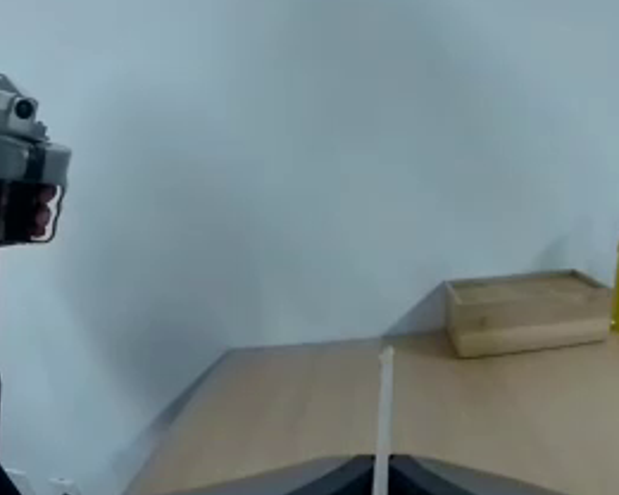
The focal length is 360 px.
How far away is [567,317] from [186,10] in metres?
0.736

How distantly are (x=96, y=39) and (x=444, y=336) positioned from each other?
764mm

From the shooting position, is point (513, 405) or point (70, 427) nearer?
point (513, 405)

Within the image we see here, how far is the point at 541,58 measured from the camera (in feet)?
1.514

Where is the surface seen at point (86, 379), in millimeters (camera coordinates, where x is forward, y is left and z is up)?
(662, 457, -253)

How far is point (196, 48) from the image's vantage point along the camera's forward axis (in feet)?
1.764

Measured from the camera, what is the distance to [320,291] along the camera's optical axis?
0.571 meters

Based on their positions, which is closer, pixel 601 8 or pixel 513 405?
pixel 513 405

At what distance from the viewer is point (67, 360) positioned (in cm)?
66.1

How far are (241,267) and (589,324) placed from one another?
533 millimetres

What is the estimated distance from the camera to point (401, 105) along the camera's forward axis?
0.509 meters

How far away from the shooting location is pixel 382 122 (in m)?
0.517

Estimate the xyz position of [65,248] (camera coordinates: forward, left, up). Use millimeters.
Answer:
(623, 450, 4)

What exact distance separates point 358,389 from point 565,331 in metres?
0.297

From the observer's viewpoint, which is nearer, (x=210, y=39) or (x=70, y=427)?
(x=210, y=39)

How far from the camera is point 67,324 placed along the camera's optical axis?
648mm

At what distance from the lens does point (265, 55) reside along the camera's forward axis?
0.525 meters
